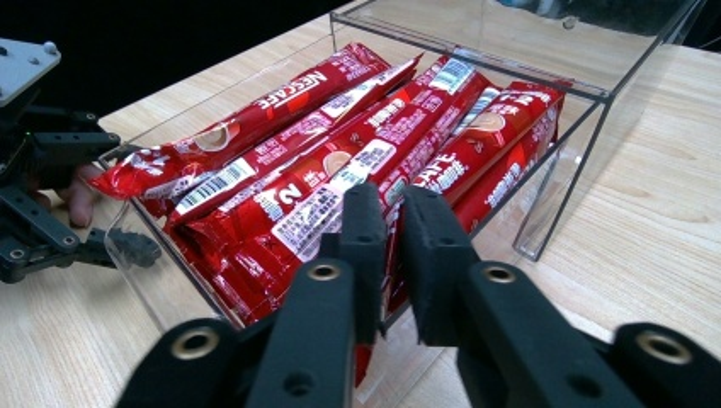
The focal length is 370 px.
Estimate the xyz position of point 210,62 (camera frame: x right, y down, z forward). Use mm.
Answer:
(-398, -377, 978)

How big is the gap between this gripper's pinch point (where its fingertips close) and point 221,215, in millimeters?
52

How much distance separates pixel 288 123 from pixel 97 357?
0.578 feet

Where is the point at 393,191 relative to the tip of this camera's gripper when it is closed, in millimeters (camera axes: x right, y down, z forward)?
(3, -11, 15)

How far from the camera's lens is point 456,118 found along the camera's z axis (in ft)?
0.515

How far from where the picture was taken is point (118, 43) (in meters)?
0.794

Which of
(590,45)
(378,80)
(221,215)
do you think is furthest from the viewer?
(590,45)

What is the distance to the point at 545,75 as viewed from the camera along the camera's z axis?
15.6cm

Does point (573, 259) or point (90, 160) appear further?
point (90, 160)

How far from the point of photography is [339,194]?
11.8cm

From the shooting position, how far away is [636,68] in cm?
15.1

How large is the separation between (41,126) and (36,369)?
147mm

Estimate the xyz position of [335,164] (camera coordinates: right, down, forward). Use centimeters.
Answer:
(-0.9, -1.5, 13.7)

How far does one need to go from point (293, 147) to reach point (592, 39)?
0.904 feet

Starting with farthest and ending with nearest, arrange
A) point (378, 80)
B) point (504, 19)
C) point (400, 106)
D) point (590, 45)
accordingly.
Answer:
1. point (504, 19)
2. point (590, 45)
3. point (378, 80)
4. point (400, 106)

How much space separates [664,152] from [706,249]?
0.295 ft

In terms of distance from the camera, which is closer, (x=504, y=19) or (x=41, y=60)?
(x=41, y=60)

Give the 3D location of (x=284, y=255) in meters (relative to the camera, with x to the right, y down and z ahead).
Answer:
(-0.022, 0.015, 0.108)

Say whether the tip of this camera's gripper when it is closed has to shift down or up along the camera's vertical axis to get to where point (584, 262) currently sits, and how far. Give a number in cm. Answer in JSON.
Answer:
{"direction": "down", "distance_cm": 2.8}

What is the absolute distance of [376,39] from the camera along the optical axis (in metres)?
0.205

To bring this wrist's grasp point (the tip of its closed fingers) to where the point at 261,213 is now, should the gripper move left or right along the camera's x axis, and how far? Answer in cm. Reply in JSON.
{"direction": "left", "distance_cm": 4.1}

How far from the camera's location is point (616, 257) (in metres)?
0.217

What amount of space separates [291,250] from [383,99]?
0.323 feet

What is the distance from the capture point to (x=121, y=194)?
0.449ft

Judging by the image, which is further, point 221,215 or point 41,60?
point 41,60

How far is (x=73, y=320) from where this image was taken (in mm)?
228
